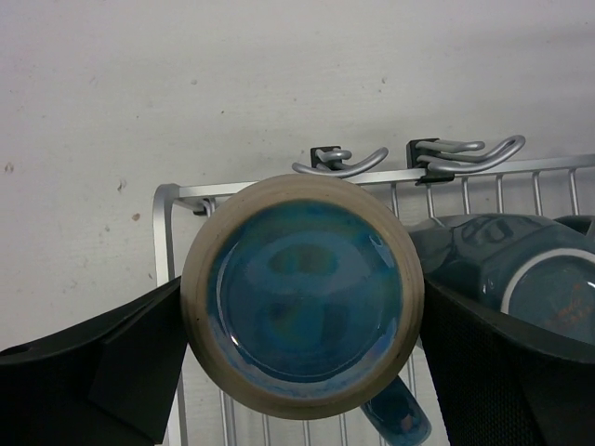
[request] My fingers vs the dish rack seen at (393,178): how far apart, left to right?
[reply] Right by 5.4 cm.
[request] if the hand moves 6.3 cm straight ahead, does it still fall short of the dish rack
Write 1 for yes and 0 for no.
[reply] 1
